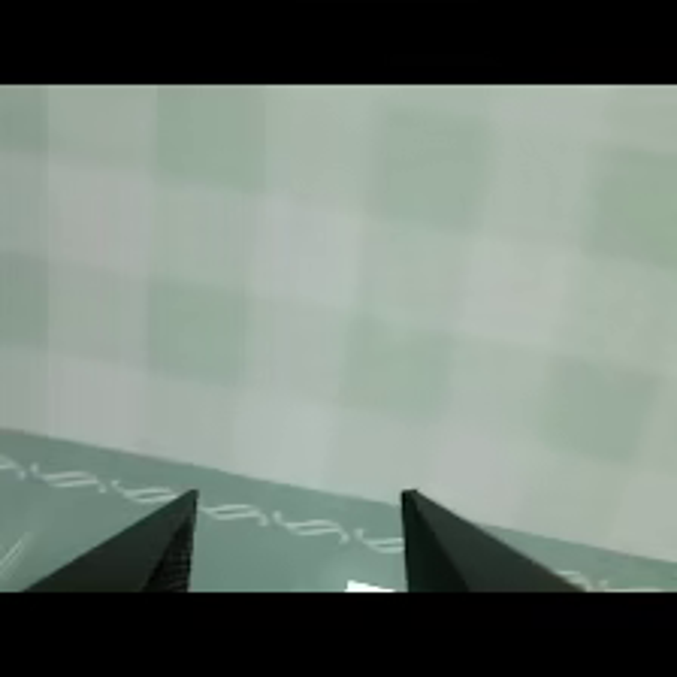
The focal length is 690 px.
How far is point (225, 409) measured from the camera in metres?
0.293

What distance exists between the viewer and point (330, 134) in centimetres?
26.2

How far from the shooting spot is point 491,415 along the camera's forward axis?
28.7cm

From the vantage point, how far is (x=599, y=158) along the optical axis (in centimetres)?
25.9

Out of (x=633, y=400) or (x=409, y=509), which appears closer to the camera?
(x=409, y=509)

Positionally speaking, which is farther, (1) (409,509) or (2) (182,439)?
(2) (182,439)

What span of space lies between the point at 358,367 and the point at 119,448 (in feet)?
0.359

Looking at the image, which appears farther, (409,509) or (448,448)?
(448,448)

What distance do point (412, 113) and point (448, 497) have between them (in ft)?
0.513

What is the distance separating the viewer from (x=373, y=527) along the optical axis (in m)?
0.303

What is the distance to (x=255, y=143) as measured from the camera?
264 mm

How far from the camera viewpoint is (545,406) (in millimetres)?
284

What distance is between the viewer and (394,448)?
29.3 cm

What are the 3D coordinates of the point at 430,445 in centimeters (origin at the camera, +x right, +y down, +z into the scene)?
(5.8, 2.9, 29.2)

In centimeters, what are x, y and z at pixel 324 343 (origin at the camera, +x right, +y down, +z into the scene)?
(1.3, -1.4, 28.3)

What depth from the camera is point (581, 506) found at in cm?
29.5

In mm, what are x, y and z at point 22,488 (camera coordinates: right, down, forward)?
(-121, 50, 311)

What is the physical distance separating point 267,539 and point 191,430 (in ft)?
0.196

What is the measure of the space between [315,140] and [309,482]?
140 mm

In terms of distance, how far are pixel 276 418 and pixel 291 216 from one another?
0.084 metres

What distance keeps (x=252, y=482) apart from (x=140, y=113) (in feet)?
0.512
